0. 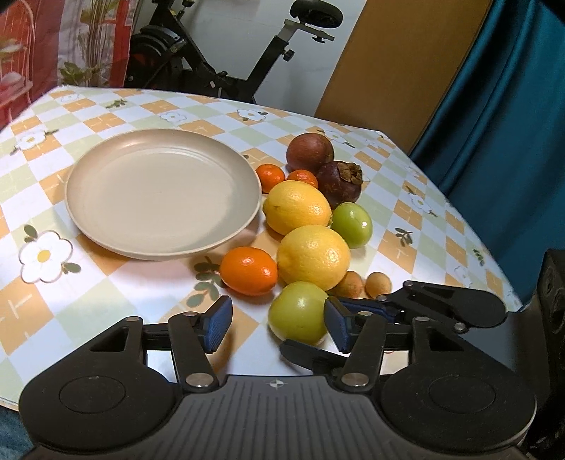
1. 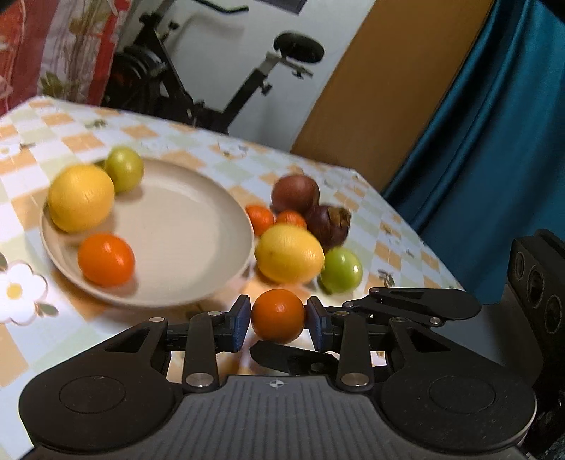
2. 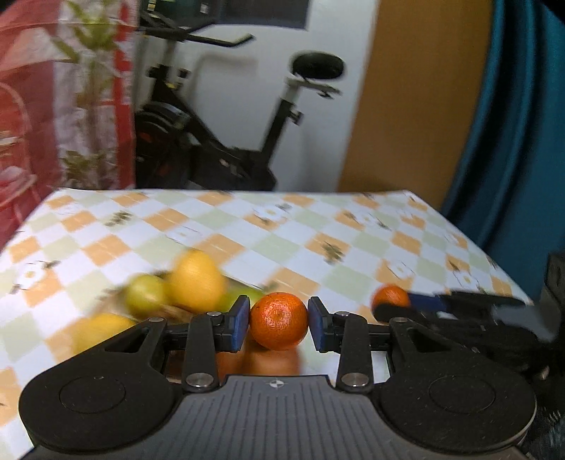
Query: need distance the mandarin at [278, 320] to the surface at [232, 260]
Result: 205 millimeters
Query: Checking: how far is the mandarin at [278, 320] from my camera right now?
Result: 136 millimeters
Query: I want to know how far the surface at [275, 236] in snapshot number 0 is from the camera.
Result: 264 millimeters
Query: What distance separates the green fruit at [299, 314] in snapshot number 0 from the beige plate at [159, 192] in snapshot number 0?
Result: 183 millimeters
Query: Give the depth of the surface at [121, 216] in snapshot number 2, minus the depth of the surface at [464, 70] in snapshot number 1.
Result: -149 millimeters
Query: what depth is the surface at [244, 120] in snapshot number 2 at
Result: 1234 millimeters
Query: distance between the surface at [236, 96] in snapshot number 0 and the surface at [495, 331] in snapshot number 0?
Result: 1166 millimeters
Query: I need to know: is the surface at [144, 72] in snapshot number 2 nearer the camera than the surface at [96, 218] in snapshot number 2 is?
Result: No
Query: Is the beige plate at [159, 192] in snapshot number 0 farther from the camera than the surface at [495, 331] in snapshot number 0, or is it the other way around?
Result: The beige plate at [159, 192] in snapshot number 0
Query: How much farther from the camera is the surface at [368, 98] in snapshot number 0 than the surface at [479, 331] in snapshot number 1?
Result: 522 millimeters
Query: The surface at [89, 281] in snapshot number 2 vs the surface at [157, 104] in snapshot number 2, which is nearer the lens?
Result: The surface at [89, 281] in snapshot number 2
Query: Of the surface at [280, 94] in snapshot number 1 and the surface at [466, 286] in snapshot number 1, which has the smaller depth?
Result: The surface at [466, 286] in snapshot number 1
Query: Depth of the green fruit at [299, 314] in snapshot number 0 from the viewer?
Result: 166 millimeters
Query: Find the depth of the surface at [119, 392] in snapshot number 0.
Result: 50 millimeters
